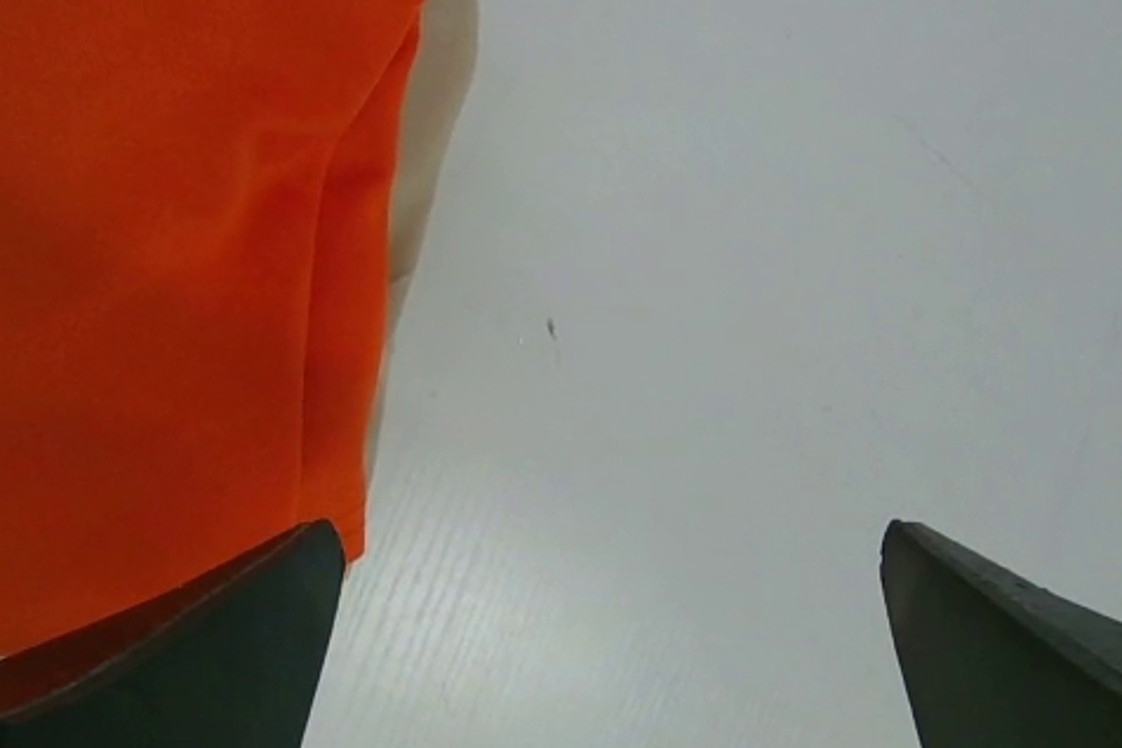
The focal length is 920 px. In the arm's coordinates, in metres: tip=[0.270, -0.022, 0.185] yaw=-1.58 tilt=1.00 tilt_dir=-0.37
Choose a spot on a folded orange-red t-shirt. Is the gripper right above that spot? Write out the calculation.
Folded orange-red t-shirt: at (95, 210)
Spot straight below the gripper: (374, 506)
Gap right in the picture ≈ -0.071 m
Gap up in the picture ≈ 0.072 m
Picture right, in the arm's axes = (cos(yaw), sin(yaw)) = (cos(-1.58), sin(-1.58)) = (-0.009, -1.000)
Picture up, in the arm's axes = (-sin(yaw), cos(yaw)) = (1.000, -0.009)
Move = gap right × picture right + gap up × picture up = -0.071 × (-0.009, -1.000) + 0.072 × (1.000, -0.009) = (0.073, 0.070) m
New position = tip + move = (0.270, -0.022) + (0.073, 0.070) = (0.343, 0.048) m
Distance to move = √(0.073² + 0.070²) = 0.101 m
Lined up (within 0.02 m)? 0.101 ≥ 0.02, so no
